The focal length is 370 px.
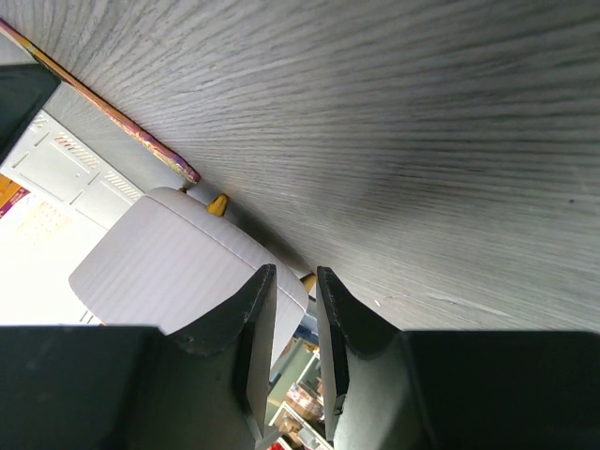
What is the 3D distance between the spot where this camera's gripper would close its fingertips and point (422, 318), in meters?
0.079

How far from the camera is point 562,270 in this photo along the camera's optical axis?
0.256 ft

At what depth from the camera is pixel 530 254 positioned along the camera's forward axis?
0.080m

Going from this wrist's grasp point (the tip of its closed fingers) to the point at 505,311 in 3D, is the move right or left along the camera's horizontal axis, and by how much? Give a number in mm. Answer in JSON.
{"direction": "right", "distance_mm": 67}

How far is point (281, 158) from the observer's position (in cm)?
12.1

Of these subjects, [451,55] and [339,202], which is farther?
[339,202]

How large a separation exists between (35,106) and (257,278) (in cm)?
18.9

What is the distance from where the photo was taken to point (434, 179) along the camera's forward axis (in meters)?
0.079

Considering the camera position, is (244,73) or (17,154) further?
(17,154)

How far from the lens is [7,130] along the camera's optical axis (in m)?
0.206

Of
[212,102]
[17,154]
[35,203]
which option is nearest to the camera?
[212,102]

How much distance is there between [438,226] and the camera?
0.095 m

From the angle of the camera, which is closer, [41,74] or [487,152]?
[487,152]

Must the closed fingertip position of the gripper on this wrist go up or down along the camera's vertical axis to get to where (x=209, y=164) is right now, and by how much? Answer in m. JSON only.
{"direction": "up", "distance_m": 0.048}

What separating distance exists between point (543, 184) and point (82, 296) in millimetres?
225

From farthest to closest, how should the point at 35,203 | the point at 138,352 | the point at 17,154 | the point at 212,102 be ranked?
the point at 35,203
the point at 17,154
the point at 212,102
the point at 138,352

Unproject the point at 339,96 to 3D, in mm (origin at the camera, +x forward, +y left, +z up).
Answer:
(74, -8, 26)

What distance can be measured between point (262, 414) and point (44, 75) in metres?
0.225

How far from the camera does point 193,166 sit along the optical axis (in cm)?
21.1

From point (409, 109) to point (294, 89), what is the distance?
2.8 cm

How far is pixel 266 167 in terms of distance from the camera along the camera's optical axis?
137 millimetres

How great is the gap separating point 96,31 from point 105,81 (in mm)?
51

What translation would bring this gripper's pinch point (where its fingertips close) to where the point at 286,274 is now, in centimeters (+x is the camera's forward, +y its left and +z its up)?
(8.6, 0.7, -1.4)

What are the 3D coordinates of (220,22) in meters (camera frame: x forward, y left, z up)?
(0.077, 0.017, 0.043)

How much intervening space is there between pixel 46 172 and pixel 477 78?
0.545 metres

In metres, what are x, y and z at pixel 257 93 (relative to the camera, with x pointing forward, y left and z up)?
(0.094, 0.011, 0.034)

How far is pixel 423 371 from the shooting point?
0.032 meters
